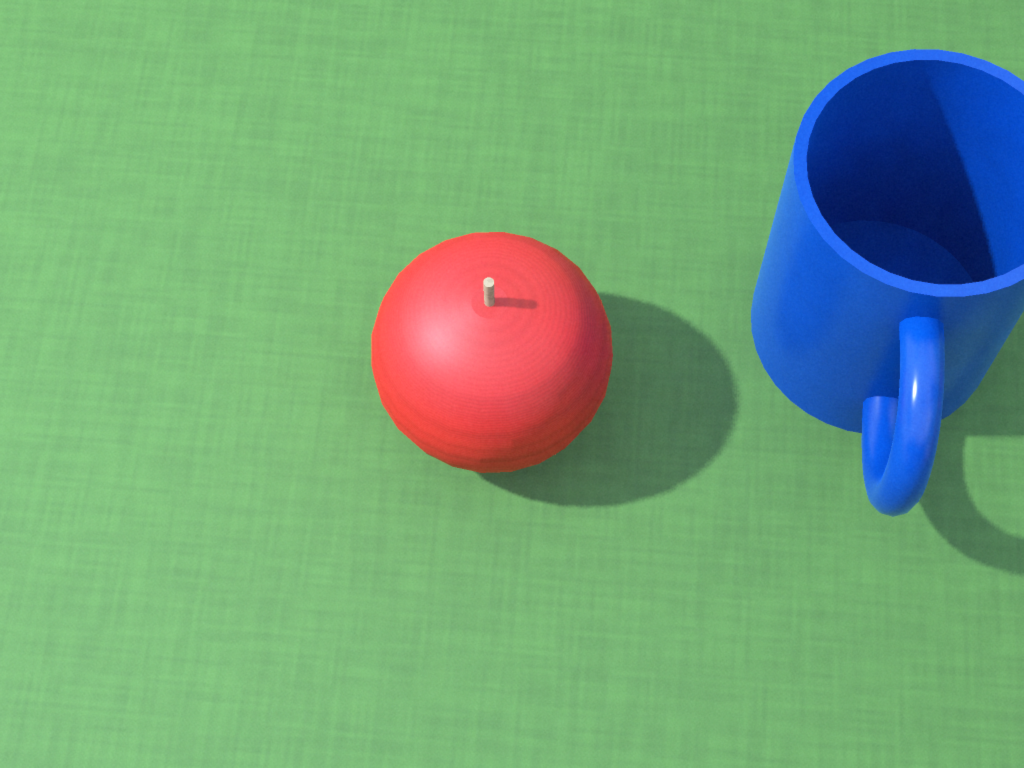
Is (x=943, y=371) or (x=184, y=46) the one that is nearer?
(x=943, y=371)

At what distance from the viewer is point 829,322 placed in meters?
0.401

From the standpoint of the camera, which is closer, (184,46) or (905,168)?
(905,168)

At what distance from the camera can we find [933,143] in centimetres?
42.7

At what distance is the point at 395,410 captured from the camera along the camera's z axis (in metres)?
0.412

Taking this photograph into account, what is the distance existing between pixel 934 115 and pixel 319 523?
18.6 centimetres

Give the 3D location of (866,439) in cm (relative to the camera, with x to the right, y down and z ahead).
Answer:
(8.8, 1.4, 42.0)

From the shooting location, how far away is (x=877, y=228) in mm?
465

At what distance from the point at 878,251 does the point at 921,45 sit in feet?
0.240

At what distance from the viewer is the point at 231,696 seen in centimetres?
41.8

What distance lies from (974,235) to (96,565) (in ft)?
0.801

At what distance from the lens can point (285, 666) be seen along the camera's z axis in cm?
42.1

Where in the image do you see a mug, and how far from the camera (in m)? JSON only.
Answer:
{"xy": [913, 214], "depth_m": 0.458}

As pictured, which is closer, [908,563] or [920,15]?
[908,563]

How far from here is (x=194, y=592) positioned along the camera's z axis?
16.88 inches

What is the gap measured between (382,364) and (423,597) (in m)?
0.062

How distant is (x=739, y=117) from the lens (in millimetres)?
485

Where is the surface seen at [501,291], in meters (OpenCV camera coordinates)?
(-0.002, -0.022, 0.400)
